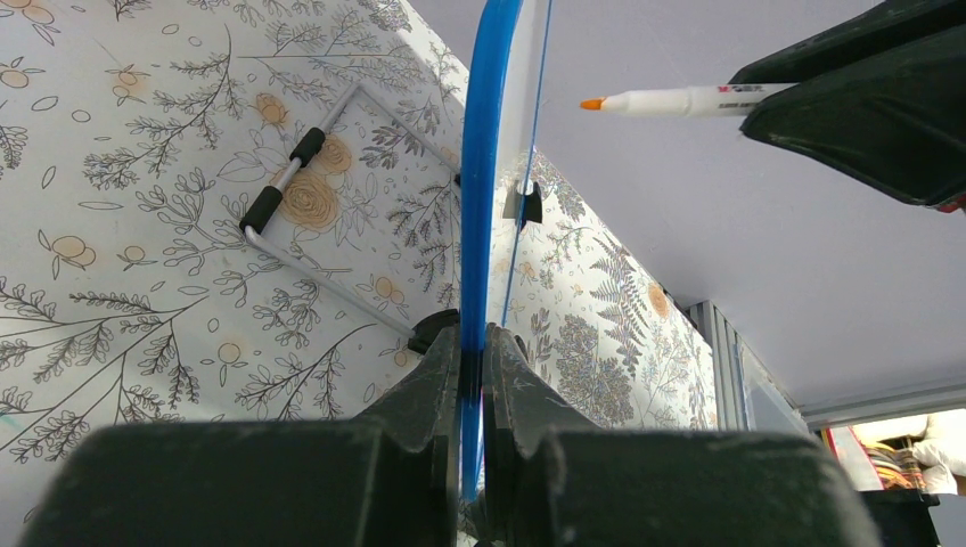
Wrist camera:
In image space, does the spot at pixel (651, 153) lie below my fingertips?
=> No.
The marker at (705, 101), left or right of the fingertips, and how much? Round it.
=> Estimate: 7 cm to the right.
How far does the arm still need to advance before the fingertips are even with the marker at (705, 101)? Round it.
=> Still 6 cm.
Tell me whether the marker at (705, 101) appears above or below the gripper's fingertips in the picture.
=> In the picture, the marker at (705, 101) is above the gripper's fingertips.
